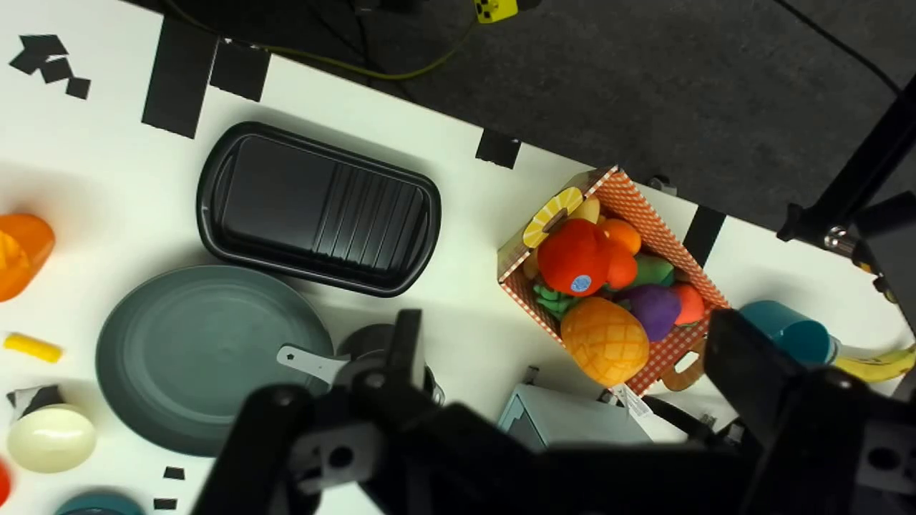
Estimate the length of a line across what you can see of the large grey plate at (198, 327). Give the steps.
Physical size ≈ 24.2 cm
Edge pixels: (112, 408), (302, 298)
Size in the image = √((302 - 112)² + (408 - 298)²) = 220 px
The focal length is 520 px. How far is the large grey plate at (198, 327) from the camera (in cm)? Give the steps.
Depth = focal length × physical size / size in the image = 520 × 24.2 / 220 = 57.2 cm
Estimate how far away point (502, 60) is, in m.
1.449
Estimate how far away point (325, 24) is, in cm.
132.6
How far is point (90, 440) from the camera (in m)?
0.601
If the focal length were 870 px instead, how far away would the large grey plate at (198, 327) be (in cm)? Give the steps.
Depth = focal length × physical size / size in the image = 870 × 24.2 / 220 = 95.7 cm
